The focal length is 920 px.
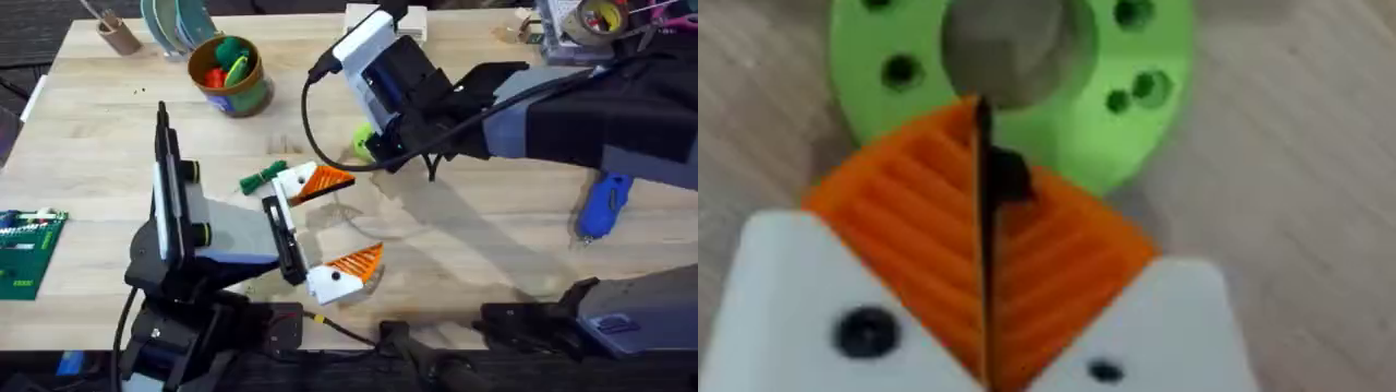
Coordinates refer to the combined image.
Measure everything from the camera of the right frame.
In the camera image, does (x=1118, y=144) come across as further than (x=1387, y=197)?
No

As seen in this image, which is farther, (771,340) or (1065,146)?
(1065,146)

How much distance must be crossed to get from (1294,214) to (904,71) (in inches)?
4.51

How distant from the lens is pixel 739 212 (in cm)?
22.6

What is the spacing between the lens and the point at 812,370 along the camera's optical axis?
119mm

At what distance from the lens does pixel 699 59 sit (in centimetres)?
21.4

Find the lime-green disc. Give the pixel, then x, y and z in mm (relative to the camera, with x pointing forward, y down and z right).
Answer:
(1012, 41), at (229, -39, -9)

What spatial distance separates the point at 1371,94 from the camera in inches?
10.12

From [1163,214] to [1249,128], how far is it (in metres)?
0.032

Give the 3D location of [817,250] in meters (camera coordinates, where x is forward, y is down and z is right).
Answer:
(0.140, 0.008, -0.035)

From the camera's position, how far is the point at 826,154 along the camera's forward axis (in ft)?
0.745

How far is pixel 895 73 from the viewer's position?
219 mm

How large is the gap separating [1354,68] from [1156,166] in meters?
0.061

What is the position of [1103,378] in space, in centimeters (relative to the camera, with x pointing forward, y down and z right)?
(12.7, 2.4, 0.7)

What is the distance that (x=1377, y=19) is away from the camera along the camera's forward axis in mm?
253

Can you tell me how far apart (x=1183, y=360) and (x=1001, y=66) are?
11.8 centimetres

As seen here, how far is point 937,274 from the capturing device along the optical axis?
0.138 metres
